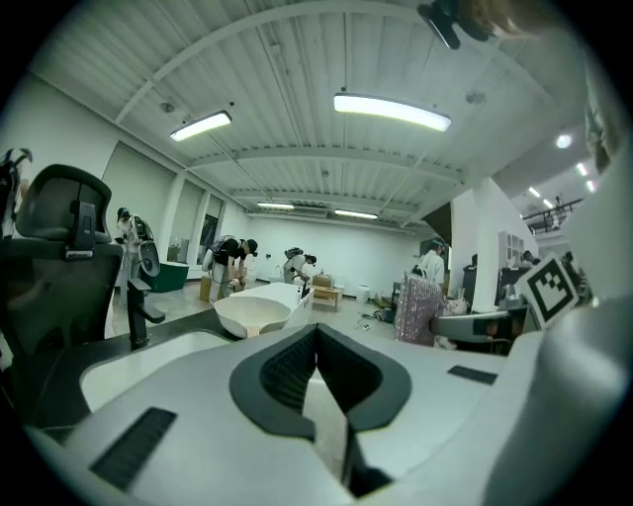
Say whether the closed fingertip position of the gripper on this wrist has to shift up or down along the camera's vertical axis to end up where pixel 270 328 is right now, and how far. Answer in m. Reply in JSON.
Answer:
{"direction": "down", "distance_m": 0.210}

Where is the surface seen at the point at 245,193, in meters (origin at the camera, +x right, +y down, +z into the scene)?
(-2.073, -1.752, 4.107)

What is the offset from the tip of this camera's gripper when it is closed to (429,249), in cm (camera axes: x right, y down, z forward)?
(157.4, -7.3, 163.8)

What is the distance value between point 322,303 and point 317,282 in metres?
0.886

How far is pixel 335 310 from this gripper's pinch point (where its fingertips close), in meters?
3.527

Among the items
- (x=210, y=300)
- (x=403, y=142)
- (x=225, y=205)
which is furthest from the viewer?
(x=225, y=205)

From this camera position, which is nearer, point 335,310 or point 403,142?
point 403,142

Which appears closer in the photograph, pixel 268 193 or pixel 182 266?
pixel 182 266

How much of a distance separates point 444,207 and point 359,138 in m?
2.560

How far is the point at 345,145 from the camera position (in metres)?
2.050

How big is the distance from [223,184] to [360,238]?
4560 millimetres

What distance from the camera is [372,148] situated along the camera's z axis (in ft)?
6.536

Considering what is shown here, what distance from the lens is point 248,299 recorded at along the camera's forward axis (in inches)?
27.07

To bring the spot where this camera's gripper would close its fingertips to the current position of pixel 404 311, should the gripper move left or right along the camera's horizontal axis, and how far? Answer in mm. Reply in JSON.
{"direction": "right", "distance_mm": 97}

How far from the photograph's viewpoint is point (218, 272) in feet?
7.005

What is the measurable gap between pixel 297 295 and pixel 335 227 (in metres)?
3.669

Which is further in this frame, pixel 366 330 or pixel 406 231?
pixel 406 231

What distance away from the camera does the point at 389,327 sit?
2.526m

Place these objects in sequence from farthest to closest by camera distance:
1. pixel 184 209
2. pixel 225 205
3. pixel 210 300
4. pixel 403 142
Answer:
pixel 225 205, pixel 184 209, pixel 210 300, pixel 403 142

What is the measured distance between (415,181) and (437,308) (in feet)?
10.967

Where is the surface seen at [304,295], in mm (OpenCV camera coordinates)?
(-145, 619, 2036)

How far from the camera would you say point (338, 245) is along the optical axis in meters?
4.849

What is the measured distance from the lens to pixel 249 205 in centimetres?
482.7

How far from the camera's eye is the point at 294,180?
3.395 metres

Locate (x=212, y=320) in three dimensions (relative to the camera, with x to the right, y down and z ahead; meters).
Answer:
(-0.448, 0.306, 0.543)

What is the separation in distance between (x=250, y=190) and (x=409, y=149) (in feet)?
13.482

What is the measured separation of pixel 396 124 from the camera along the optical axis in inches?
55.75
